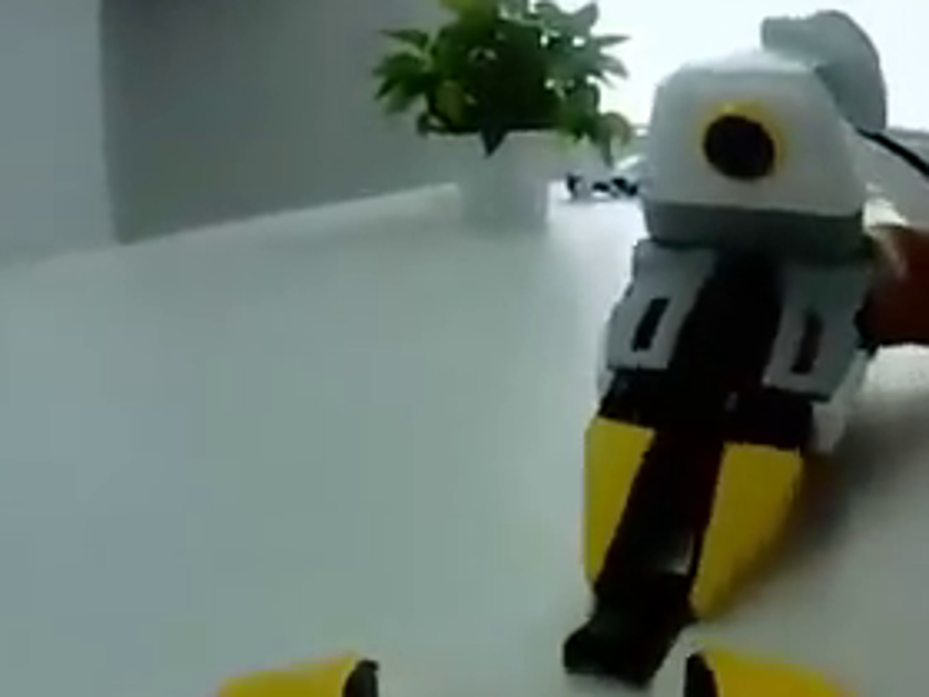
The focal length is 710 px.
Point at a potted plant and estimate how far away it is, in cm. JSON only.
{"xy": [502, 81], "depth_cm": 88.4}
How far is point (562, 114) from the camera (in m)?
0.918
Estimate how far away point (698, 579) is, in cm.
16.5
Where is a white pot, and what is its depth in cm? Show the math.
Position in the image: (502, 184)
Endpoints: (459, 182), (555, 182)
Span in the image = 555 - 459 = 96 px
True span: about 13.5 cm
Depth = focal length * true span / span in the image = 710 * 13.5 / 96 = 99.8 cm
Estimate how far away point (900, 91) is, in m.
1.888
